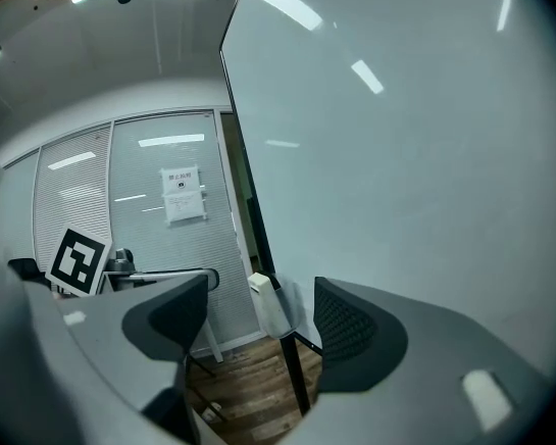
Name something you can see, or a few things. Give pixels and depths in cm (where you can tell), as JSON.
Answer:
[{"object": "clear box", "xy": [290, 312]}, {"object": "eraser", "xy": [262, 299], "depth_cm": 23.9}]

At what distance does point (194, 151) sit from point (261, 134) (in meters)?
1.287

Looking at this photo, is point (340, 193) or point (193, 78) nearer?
point (340, 193)

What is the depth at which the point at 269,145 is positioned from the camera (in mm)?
244

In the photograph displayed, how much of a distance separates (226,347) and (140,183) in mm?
1668

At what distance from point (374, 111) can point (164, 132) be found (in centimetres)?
166.8

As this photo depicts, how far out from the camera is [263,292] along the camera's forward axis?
0.236 meters

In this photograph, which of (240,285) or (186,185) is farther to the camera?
(240,285)

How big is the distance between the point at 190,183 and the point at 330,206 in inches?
51.91

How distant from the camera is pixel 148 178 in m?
1.013

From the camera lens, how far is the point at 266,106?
0.221 m

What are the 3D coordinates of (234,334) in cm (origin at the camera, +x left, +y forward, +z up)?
(38.1, 125.7, -105.6)

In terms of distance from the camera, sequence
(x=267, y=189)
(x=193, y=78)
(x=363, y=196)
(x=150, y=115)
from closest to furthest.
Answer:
(x=363, y=196) < (x=267, y=189) < (x=150, y=115) < (x=193, y=78)

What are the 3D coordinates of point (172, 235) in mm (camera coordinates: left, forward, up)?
(855, 1098, -121)

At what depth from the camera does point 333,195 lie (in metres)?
0.170

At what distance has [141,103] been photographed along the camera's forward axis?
928mm

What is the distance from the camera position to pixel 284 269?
29.5 centimetres

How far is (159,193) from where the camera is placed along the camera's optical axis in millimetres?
1057
